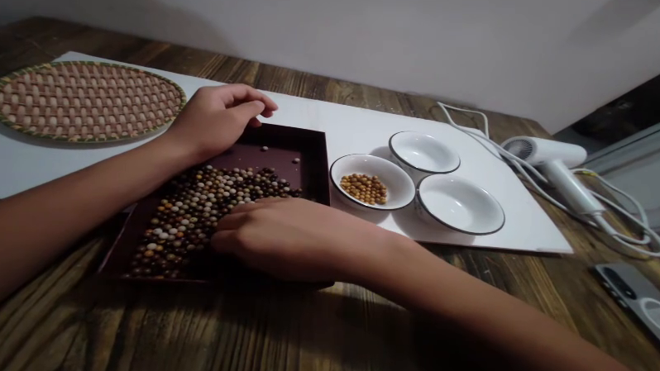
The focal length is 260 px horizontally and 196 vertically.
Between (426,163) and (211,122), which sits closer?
(211,122)

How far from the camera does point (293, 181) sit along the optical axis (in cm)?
33.2

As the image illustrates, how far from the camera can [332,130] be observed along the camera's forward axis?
0.438 m

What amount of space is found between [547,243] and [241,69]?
0.649m

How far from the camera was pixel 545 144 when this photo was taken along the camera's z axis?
19.70 inches

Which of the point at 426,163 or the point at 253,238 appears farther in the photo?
the point at 426,163

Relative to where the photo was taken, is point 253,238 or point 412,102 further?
point 412,102

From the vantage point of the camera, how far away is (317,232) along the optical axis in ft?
0.591

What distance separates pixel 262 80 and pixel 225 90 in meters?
0.311

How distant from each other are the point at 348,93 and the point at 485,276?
494 mm

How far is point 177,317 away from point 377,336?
0.601 ft

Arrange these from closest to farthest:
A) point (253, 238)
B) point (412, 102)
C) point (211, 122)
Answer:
1. point (253, 238)
2. point (211, 122)
3. point (412, 102)

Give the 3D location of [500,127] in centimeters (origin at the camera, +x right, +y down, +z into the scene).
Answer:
(40.6, -18.8, 67.3)

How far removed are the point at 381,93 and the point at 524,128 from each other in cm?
38.1

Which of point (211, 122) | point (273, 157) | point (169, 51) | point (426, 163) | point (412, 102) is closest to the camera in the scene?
point (211, 122)

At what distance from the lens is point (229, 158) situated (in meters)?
0.327

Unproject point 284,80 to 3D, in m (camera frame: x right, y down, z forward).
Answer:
(-0.099, -0.295, 0.530)

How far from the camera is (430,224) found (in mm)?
354

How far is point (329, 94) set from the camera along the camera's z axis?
542 millimetres

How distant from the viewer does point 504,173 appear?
0.490m

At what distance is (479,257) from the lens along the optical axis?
0.362 m

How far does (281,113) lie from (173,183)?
24.1 cm

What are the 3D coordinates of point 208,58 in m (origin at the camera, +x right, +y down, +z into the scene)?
(-0.255, -0.351, 0.506)
